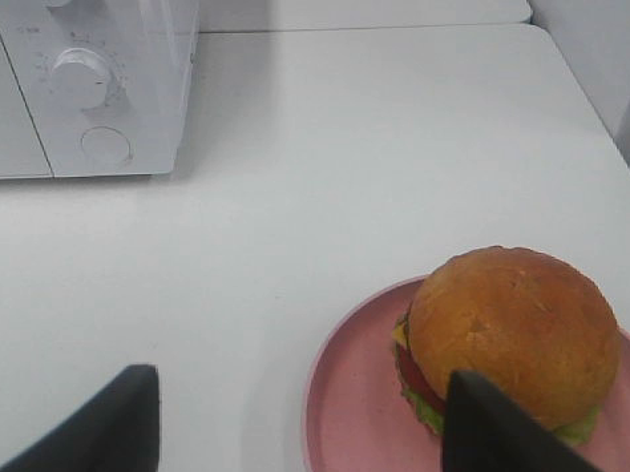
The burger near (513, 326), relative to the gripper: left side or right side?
right
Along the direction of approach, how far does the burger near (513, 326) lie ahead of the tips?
around 16.9 cm
